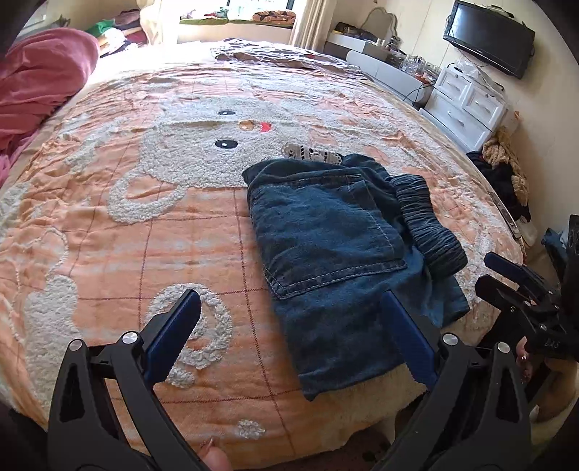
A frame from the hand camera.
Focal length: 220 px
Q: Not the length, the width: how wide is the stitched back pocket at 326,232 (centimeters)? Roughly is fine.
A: about 9 centimeters
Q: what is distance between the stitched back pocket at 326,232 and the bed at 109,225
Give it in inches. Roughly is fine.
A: about 8 inches
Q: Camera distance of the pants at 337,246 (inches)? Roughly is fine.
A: about 5 inches
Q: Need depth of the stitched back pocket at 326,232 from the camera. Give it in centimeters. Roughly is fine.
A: about 14 centimeters
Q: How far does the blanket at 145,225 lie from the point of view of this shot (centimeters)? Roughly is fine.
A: about 17 centimeters
